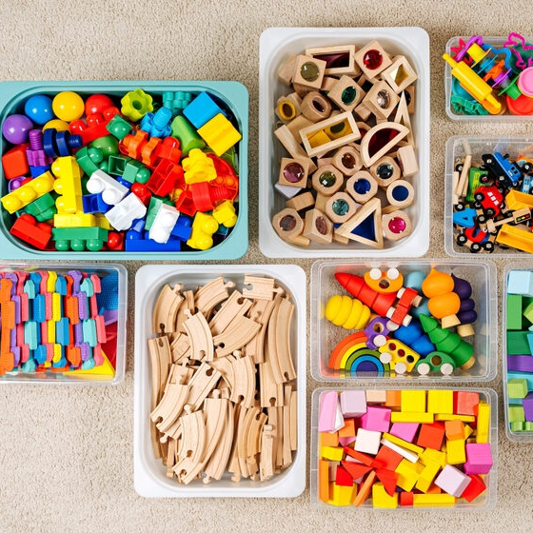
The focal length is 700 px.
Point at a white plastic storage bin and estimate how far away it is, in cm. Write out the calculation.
Location: (142, 384)
Opposite edges: (210, 266), (212, 497)
Apparent size = sqrt((212 - 210)^2 + (497 - 266)^2) = 231 px
Actual size ≈ 41.2 cm
Depth = focal length * actual size / apparent size = 700 * 41.2 / 231 = 124.8 cm
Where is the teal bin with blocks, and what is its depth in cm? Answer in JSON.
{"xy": [145, 246], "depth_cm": 117.0}
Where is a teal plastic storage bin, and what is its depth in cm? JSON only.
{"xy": [114, 88], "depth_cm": 117.2}
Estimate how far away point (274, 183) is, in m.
1.257
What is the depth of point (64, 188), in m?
1.151
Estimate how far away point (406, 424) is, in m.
1.220
